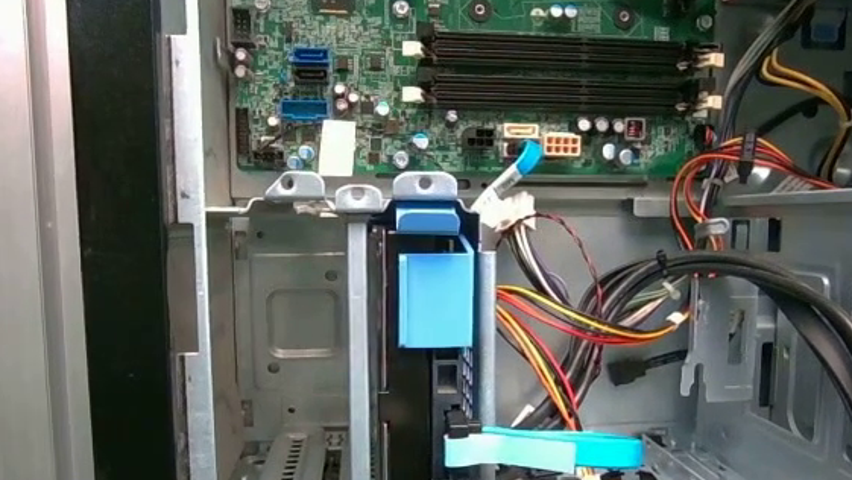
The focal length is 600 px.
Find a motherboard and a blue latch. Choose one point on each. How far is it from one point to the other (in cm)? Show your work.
Motherboard: at (404, 37), depth ≈ 29.0 cm
Blue latch: at (515, 447), depth ≈ 16.1 cm
Offset across the image ≈ 16.6 cm
Depth offset = 29.0 − 16.1 = 12.9 cm
Straight-line distance = √(offset across the image² + depth offset²) = √(16.6² + 12.9²) = 21.0 cm
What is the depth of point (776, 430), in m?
0.270
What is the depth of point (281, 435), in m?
0.307
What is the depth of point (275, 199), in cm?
15.8
